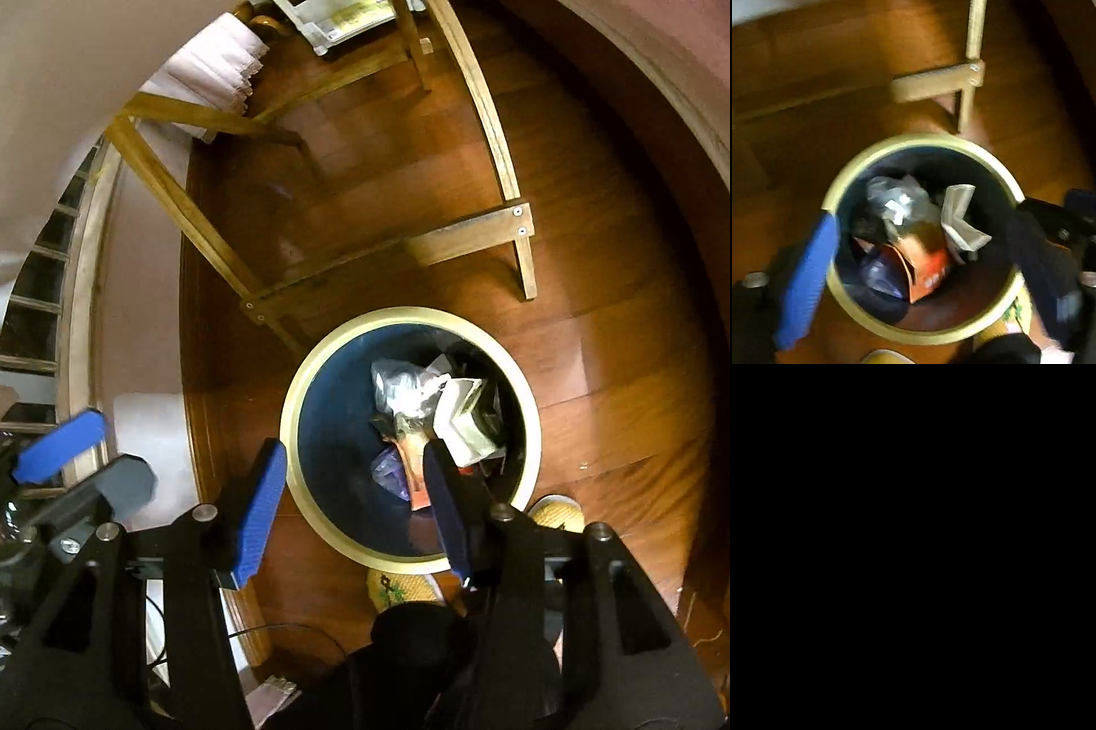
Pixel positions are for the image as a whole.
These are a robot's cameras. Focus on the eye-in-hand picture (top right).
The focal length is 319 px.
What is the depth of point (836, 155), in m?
0.565
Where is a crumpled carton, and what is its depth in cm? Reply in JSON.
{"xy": [955, 225], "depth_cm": 42.2}
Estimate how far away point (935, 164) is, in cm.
42.8
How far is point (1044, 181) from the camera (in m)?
0.634
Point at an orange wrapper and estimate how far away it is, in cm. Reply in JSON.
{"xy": [925, 259], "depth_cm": 41.5}
